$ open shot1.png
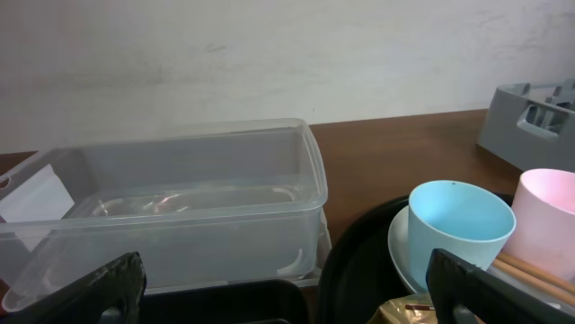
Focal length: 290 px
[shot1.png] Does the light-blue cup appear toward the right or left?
right
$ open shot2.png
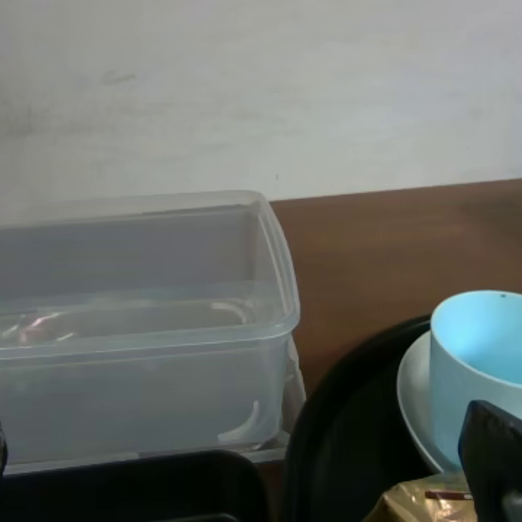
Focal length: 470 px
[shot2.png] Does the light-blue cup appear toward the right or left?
right
